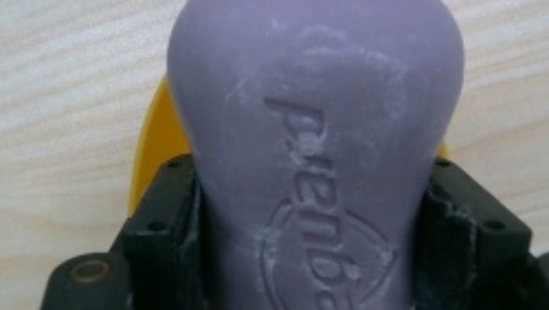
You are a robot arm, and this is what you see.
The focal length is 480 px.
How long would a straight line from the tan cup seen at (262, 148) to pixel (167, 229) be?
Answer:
I don't see the tan cup anywhere in the frame.
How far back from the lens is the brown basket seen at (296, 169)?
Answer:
I'd need a view that shows the brown basket, and this one doesn't.
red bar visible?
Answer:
No.
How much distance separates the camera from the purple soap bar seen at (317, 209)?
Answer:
Along the camera's viewing axis, the purple soap bar seen at (317, 209) is 0.072 m out.
